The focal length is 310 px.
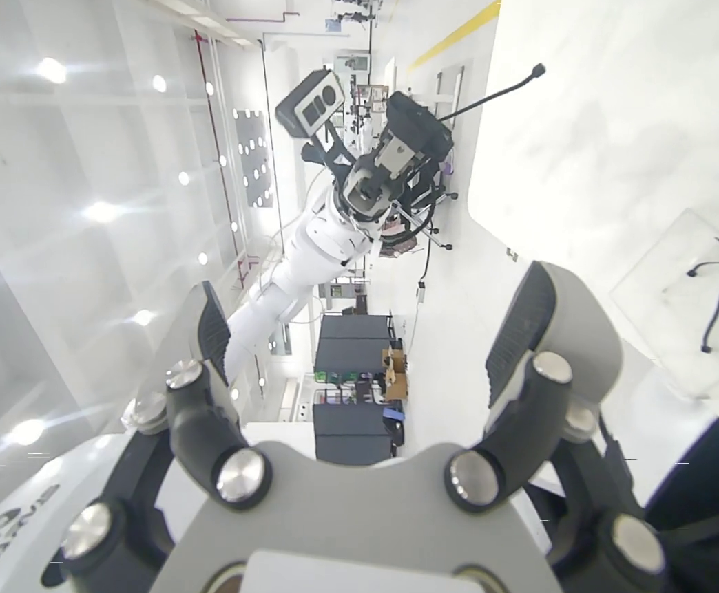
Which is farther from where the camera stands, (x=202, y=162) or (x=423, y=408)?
(x=202, y=162)

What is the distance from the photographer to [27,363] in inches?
151.65

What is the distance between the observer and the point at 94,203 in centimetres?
425.0

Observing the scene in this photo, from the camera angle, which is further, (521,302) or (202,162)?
(202,162)

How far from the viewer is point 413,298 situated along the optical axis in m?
4.23

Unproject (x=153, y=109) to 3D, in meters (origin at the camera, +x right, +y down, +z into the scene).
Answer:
(-3.521, -3.241, 4.915)

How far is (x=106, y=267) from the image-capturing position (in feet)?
14.71

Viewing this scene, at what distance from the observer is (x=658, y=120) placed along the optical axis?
24.6 cm

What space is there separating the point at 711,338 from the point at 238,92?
7.78 meters

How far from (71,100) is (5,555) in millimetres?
5822

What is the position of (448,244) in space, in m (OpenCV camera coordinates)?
(0.853, -0.519, 2.879)

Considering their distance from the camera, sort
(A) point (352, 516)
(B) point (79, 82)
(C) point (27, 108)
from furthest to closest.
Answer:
(B) point (79, 82) → (C) point (27, 108) → (A) point (352, 516)

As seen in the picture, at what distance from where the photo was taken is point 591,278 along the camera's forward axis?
33.3cm

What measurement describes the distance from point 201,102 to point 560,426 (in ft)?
25.80

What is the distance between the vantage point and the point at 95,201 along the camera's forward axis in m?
4.26

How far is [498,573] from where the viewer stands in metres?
0.05

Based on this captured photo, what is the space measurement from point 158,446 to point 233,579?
3.8cm

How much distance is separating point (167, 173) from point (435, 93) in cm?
480.9

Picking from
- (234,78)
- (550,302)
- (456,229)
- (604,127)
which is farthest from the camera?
(234,78)

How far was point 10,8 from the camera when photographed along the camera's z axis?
320.5 centimetres

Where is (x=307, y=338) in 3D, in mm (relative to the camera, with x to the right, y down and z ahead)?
(-1005, 760, 6139)

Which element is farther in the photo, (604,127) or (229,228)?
(229,228)

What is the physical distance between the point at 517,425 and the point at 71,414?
19.256ft
